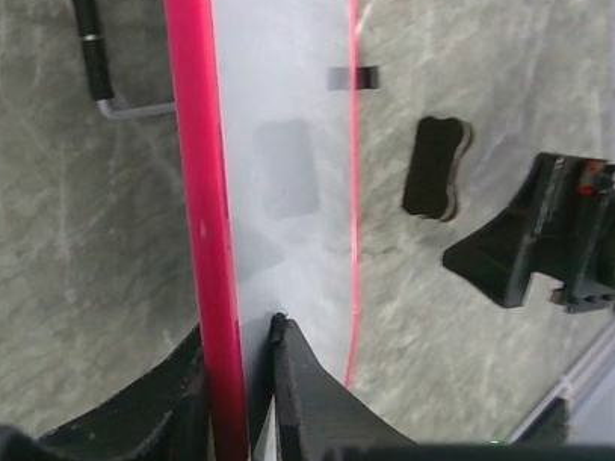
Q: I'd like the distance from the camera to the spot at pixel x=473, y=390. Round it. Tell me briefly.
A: The camera sees the spot at pixel x=473, y=390 at a depth of 57cm.
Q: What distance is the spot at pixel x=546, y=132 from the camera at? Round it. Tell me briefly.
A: The spot at pixel x=546, y=132 sits 56cm from the camera.
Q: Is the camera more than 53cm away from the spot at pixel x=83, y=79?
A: No
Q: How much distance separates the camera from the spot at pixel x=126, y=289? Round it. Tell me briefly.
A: From where the picture was taken, the spot at pixel x=126, y=289 is about 30cm away.
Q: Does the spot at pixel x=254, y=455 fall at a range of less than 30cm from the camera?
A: Yes
